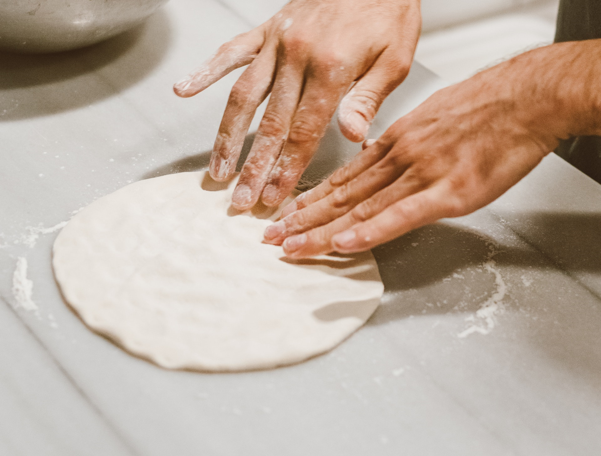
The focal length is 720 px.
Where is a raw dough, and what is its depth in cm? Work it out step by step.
Position in the image: (204, 280)
Edge pixels: (55, 244), (368, 316)
Size in pixels = sqrt((368 - 55)^2 + (316 - 244)^2) = 321 px
Physical size: about 23.5 cm
Depth = focal length * physical size / size in pixels = 720 * 23.5 / 321 = 52.7 cm
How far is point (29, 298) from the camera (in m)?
0.511
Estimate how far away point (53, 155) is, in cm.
60.0
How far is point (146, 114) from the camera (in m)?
0.655
